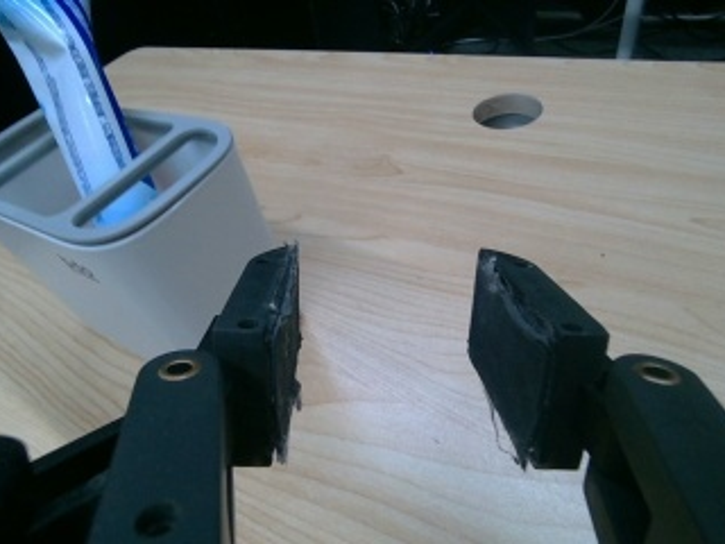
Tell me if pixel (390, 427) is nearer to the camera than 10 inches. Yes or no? Yes.
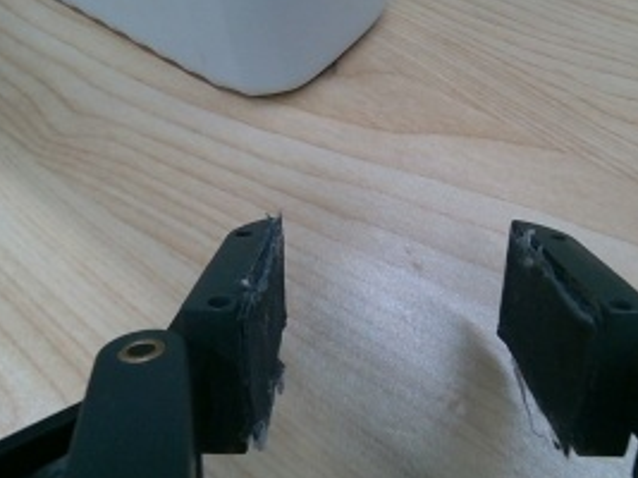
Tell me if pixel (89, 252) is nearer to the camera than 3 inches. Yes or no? No.
